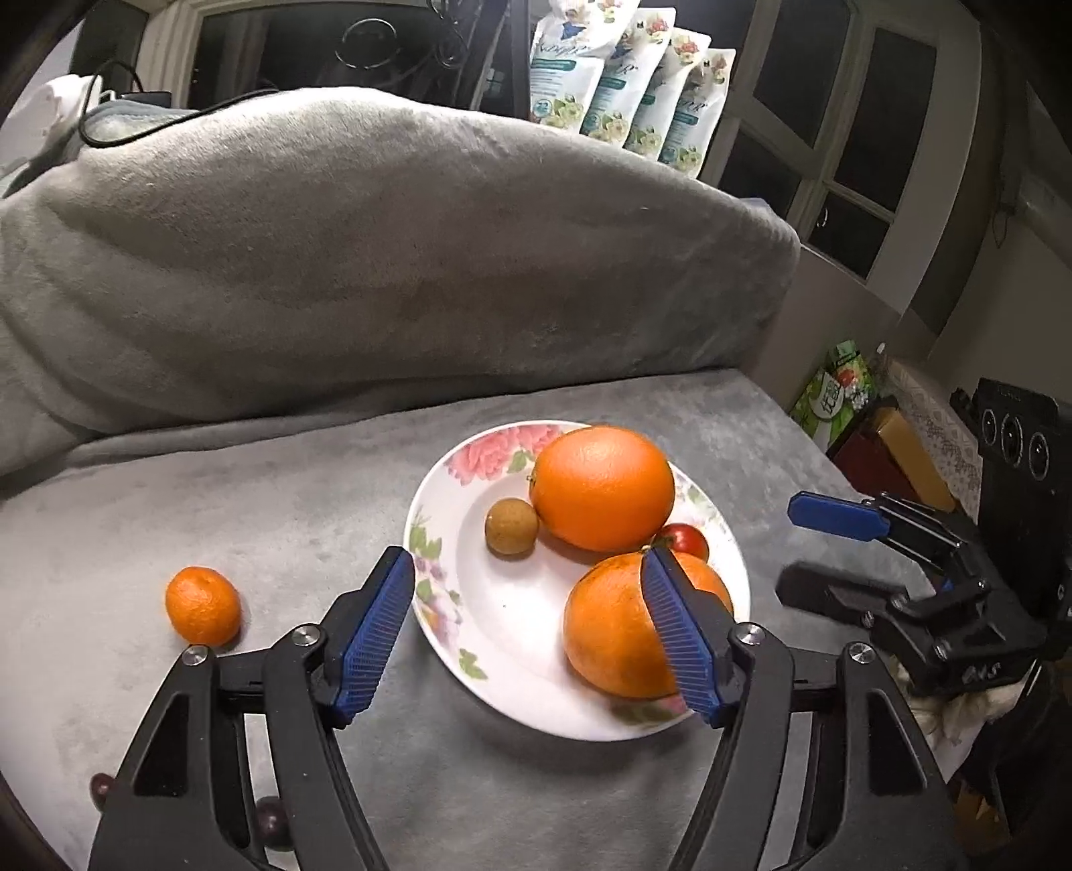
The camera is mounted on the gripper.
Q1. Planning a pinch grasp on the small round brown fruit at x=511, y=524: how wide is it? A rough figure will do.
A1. 26 mm

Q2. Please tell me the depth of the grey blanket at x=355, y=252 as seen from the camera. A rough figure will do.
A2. 176 mm

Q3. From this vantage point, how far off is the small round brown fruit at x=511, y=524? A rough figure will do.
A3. 195 mm

